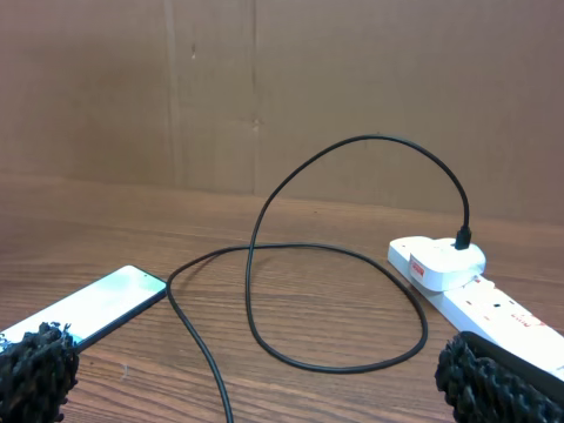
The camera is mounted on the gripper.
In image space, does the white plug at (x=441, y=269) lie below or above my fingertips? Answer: above
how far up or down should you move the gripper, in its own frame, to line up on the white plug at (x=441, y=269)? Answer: down by 13.3 centimeters
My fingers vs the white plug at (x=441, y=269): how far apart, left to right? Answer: right by 16.6 centimeters
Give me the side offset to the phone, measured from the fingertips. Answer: left by 15.2 centimeters
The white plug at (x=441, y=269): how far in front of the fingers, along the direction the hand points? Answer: 23.8 centimeters
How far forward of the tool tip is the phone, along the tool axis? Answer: 25.1 centimeters
